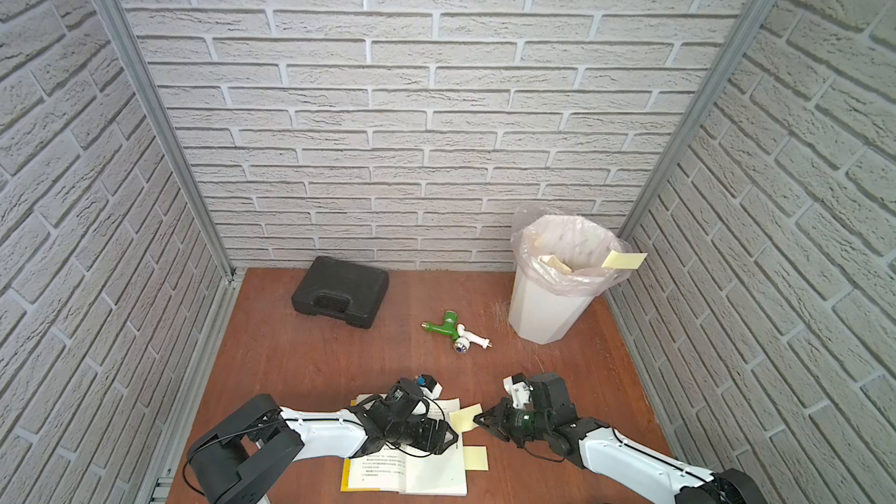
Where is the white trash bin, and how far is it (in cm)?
(544, 316), 95.5 cm
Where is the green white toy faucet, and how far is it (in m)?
(463, 338), 1.044 m
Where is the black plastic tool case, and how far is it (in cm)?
(353, 293), 108.9 cm
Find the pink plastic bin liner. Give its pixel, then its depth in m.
(554, 261), 0.843 m
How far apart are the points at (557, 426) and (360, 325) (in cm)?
56.6
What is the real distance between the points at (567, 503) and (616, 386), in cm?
33.7
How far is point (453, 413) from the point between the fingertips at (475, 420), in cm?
5.4
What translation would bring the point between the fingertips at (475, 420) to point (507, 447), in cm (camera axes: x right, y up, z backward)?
7.7, -6.6, -1.6
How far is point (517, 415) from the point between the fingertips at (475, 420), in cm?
12.0
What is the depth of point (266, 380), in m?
0.993
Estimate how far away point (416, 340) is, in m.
1.068
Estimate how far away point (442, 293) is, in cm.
118.5
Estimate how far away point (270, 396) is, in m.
0.521
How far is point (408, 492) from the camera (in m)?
0.819
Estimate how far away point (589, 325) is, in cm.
110.6
